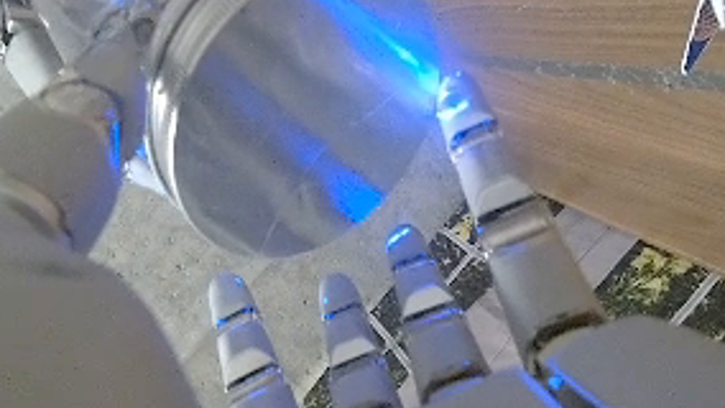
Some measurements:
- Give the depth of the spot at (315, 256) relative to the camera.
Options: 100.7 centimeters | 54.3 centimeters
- 100.7 centimeters
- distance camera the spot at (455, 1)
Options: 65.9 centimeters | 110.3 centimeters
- 65.9 centimeters
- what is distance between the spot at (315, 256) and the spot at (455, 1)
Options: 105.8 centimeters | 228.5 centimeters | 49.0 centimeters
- 49.0 centimeters
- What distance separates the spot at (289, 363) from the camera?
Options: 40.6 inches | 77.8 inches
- 40.6 inches
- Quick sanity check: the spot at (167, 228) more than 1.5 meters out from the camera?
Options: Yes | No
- No
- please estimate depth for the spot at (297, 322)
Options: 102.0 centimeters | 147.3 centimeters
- 102.0 centimeters
